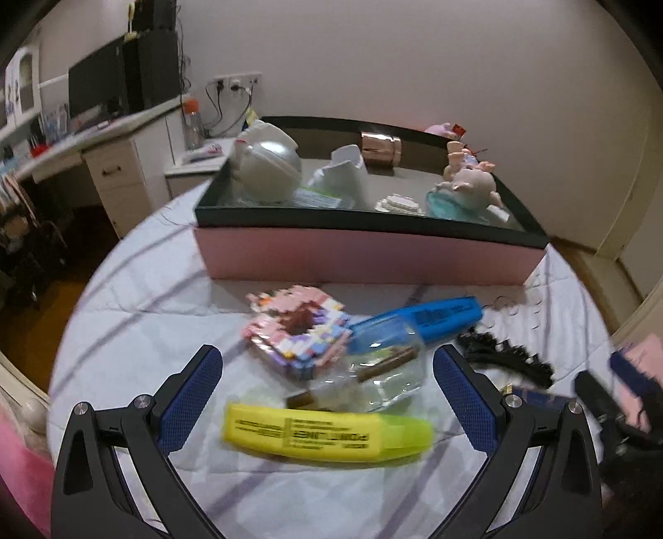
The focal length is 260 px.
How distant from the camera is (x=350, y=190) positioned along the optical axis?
19.4 cm

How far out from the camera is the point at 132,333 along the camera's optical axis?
0.423 feet

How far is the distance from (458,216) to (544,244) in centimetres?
8.4

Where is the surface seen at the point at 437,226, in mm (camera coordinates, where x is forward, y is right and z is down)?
(144, 69, -29)

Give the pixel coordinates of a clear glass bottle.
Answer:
(373, 373)

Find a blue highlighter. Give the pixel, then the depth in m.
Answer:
(422, 319), 0.145 m

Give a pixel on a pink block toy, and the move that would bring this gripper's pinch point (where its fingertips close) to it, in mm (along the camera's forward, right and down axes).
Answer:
(298, 327), offset (0, -14, -6)

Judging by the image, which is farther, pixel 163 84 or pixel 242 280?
pixel 163 84

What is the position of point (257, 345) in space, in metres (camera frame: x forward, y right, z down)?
(0.126, -0.035, 0.038)

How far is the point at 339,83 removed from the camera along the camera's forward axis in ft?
3.088

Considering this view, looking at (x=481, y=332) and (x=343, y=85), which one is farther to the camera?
(x=343, y=85)

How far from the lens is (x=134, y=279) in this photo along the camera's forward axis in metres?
0.158

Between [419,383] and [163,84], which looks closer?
[419,383]

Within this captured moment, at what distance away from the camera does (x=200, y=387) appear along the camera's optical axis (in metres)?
0.084

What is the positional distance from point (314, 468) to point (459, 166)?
24.1 centimetres

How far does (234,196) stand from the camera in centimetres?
15.3

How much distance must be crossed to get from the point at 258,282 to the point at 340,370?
0.279 ft

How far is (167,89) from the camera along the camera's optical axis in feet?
2.412

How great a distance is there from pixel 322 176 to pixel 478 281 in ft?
0.499

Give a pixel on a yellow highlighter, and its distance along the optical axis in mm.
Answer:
[327, 433], 99 mm

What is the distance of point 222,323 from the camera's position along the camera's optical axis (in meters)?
0.146
